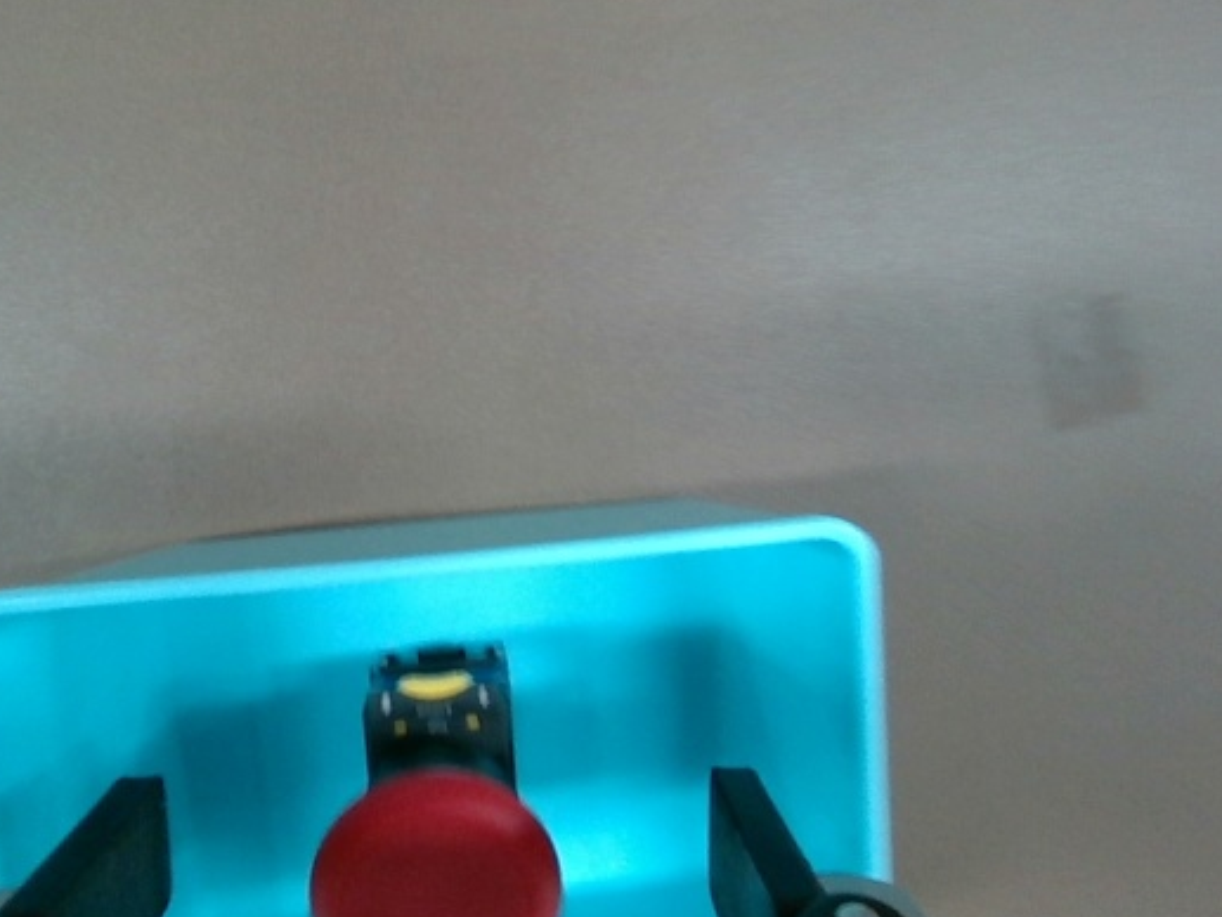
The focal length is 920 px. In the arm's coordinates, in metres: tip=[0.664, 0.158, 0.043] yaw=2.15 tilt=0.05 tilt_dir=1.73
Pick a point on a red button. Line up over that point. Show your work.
Red button: pixel (436, 875)
Going straight down, the gripper lands at: (443, 793)
Gap right in the image ≈ -0.001 m
Gap up in the image ≈ 0.004 m
Image right, in the arm's axes = (cos(yaw), sin(yaw)) = (cos(2.15), sin(2.15)) = (-0.547, 0.837)
Image up, in the arm's axes = (-sin(yaw), cos(yaw)) = (-0.837, -0.547)
Move = gap right · image right + gap up · image up = -0.001 · (-0.547, 0.837) + 0.004 · (-0.837, -0.547) = (-0.003, -0.003) m
Goal = tip + move = (0.664, 0.158) + (-0.003, -0.003) = (0.661, 0.155) m
Length of the move = √((-0.003)² + (-0.003)²) = 0.004 m
Lined up already (within 0.02 m)? 0.004 < 0.02, so yes
